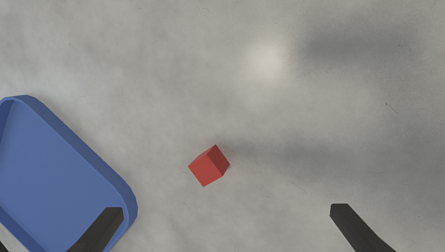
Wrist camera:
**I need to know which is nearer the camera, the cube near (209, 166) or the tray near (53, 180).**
The cube.

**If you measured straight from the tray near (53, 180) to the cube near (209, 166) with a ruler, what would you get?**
30.3 cm.

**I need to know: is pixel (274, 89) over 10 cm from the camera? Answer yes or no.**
Yes.

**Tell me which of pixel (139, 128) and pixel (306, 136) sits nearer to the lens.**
Pixel (306, 136).

